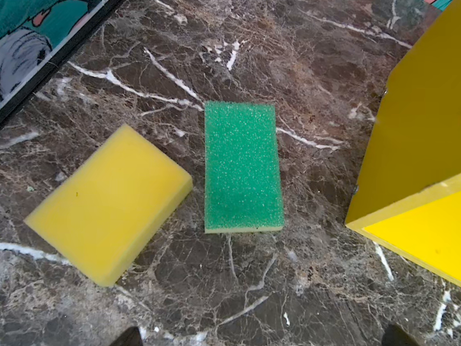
Question: In the picture, if the yellow sponge at (x=99, y=218) slid a little to the right, would the sideways gap between the yellow sponge at (x=99, y=218) and the green sponge at (x=244, y=205) widen?
Answer: no

Question: Suppose a light puff of air blows the yellow sponge at (x=99, y=218) slightly toward the camera's left. Do the yellow sponge at (x=99, y=218) and the green sponge at (x=244, y=205) end up further apart or closer together?
Answer: further apart

